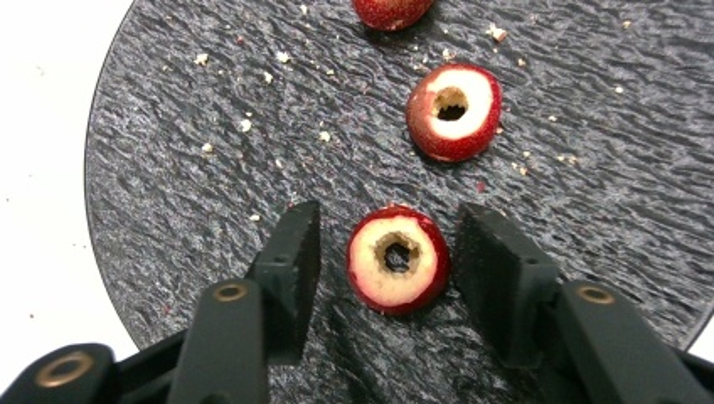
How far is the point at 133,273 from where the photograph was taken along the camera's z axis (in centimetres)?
12.6

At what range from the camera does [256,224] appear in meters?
0.131

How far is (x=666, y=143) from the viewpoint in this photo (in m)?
0.103

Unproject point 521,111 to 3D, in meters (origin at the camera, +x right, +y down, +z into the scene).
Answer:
(0.054, -0.029, 0.119)

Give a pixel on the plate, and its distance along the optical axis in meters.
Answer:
(209, 169), 0.136 meters

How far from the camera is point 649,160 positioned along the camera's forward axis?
104 mm

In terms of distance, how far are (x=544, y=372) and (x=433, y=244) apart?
42 mm

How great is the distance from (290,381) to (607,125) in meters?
0.125

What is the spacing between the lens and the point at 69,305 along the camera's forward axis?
0.152m

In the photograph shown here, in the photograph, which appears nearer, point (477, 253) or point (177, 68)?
point (477, 253)

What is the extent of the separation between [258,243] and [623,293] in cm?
11.2

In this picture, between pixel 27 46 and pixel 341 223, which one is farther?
pixel 27 46

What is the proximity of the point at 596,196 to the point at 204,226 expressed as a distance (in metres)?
0.129

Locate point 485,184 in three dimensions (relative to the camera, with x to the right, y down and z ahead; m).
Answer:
(0.042, -0.006, 0.118)

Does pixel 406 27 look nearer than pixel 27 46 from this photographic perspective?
Yes

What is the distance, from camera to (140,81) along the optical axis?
139mm

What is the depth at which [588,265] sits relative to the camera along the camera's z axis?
0.343 feet

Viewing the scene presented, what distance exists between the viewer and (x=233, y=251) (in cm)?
13.0
